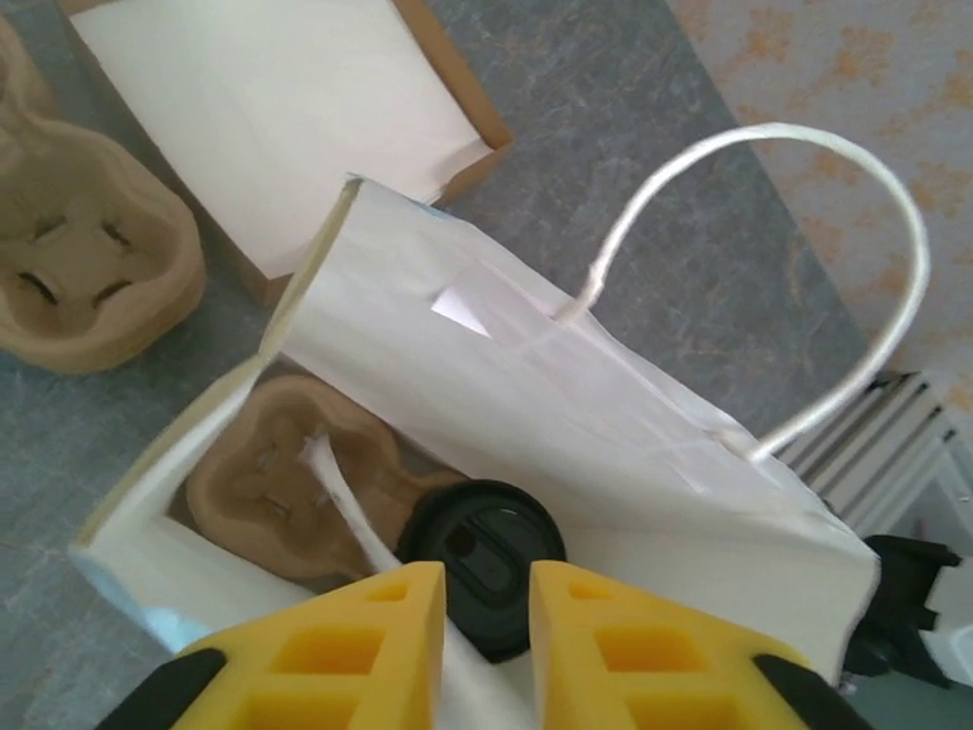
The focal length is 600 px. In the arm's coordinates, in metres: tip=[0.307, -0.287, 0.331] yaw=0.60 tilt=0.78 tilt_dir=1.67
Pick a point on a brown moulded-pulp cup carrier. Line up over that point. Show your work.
Brown moulded-pulp cup carrier: pixel (282, 479)
Where the gripper would land: (285, 523)
Gap right in the image ≈ -0.002 m
Gap up in the image ≈ 0.026 m
Image right, in the arm's axes = (cos(yaw), sin(yaw)) = (cos(0.60), sin(0.60)) = (0.825, 0.565)
Image up, in the arm's axes = (-sin(yaw), cos(yaw)) = (-0.565, 0.825)
Move = gap right × image right + gap up × image up = -0.002 × (0.825, 0.565) + 0.026 × (-0.565, 0.825) = (-0.016, 0.020) m
New position = tip + move = (0.307, -0.287) + (-0.016, 0.020) = (0.291, -0.267) m
Distance to move = √((-0.016)² + 0.020²) = 0.026 m
Lined up before the move (within 0.02 m)? 0.026 ≥ 0.02, so no
